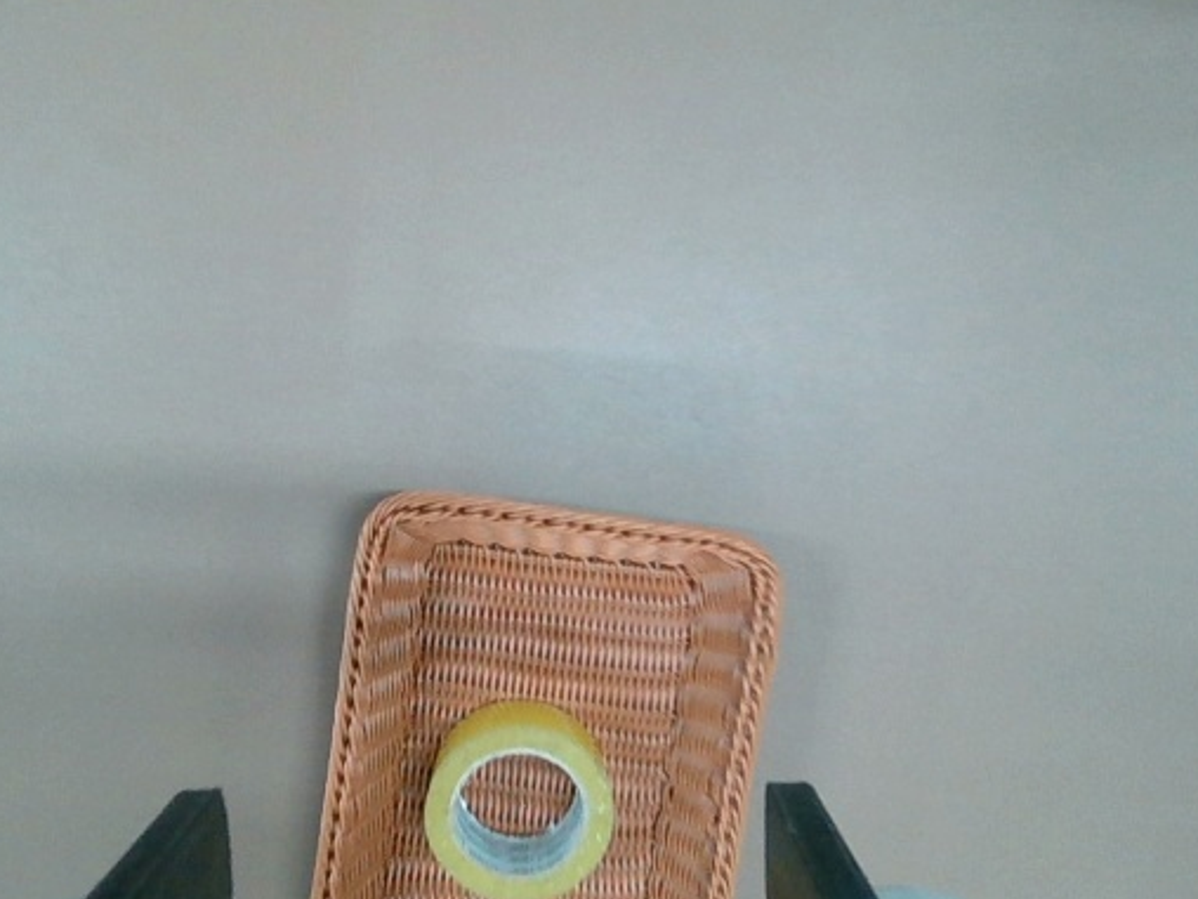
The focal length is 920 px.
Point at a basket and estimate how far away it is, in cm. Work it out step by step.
Pixel: (633, 624)
Opposite edges: (330, 755), (744, 808)
Size in pixels = sqrt((744 - 330)^2 + (808 - 755)^2) = 417 px
Actual size: about 24.5 cm
Depth = focal length * actual size / size in pixels = 920 * 24.5 / 417 = 54.1 cm
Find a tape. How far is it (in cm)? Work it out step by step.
Pixel: (508, 867)
Opposite edges: (428, 802), (611, 802)
Size in pixels = 611 - 428 = 183 px
Actual size: about 11.0 cm
Depth = focal length * actual size / size in pixels = 920 * 11.0 / 183 = 55.3 cm
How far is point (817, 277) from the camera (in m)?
0.572
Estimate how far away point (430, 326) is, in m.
0.567
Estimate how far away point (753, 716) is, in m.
0.530
